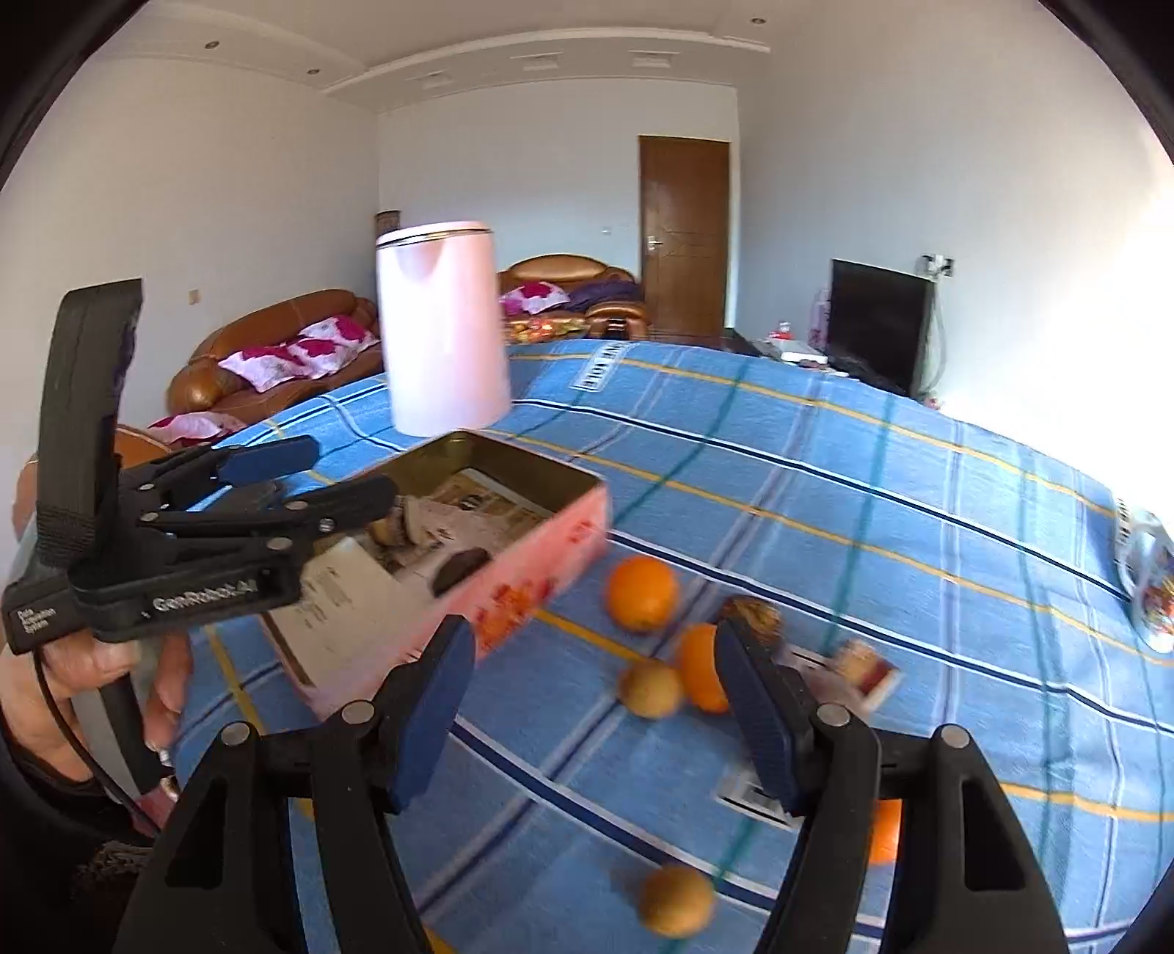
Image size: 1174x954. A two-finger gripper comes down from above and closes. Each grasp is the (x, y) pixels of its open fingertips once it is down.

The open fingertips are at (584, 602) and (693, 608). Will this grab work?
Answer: Yes

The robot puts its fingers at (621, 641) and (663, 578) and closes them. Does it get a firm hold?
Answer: Yes

